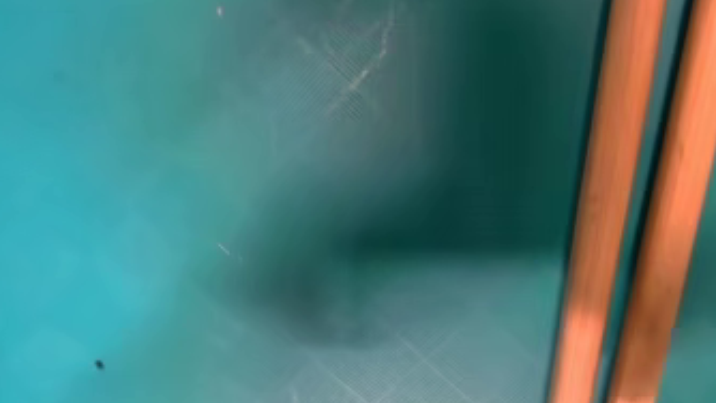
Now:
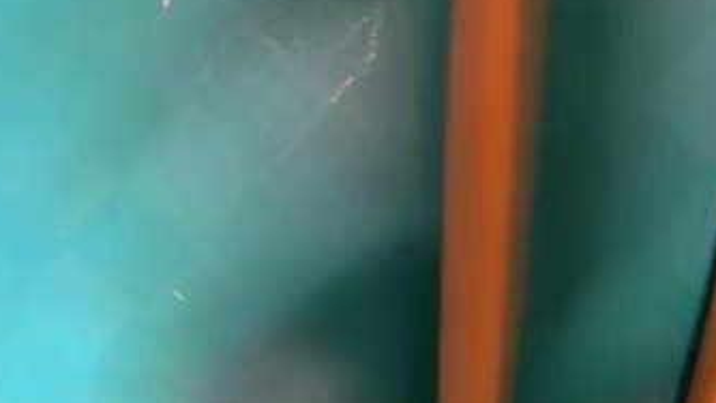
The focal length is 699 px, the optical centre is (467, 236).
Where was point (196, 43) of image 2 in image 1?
[242, 42]
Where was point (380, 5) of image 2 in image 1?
[391, 11]
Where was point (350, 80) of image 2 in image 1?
[365, 71]
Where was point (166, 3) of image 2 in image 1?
[219, 12]
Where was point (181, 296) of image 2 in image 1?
[224, 249]
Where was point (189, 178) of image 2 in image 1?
[234, 151]
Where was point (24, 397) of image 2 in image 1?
[91, 335]
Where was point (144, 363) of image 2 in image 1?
[192, 305]
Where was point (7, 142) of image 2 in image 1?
[86, 122]
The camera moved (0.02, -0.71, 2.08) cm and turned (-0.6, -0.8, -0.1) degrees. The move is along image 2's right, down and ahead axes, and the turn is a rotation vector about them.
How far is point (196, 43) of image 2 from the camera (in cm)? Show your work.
Same point in image 1: (242, 42)
Lens distortion: small
Corrected for the turn = (242, 42) rotated by (0.6, 0.8, 0.1) degrees = (252, 35)
Shift in x = 252 − 196 = 56 px
Pixels from centre = 252 − 467 = -215 px
Depth = (focal length × move right − pixels from centre × move ahead) ÷ shift = (699 × 0.02 − (-215) × 2.08) ÷ 56 = (13.98 − (-447.2)) ÷ 56 = 461.18 ÷ 56 = 8.2 cm
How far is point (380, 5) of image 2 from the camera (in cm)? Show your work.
Same point in image 1: (391, 11)
Lens distortion: small
Corrected for the turn = (391, 11) rotated by (0.6, 0.8, 0.1) degrees = (401, 3)
Shift in x = 401 − 380 = 21 px
Pixels from centre = 401 − 467 = -66 px
Depth = (focal length × move right − pixels from centre × move ahead) ÷ shift = (699 × 0.02 − (-66) × 2.08) ÷ 21 = (13.98 − (-137.28)) ÷ 21 = 151.26 ÷ 21 = 7.2 cm
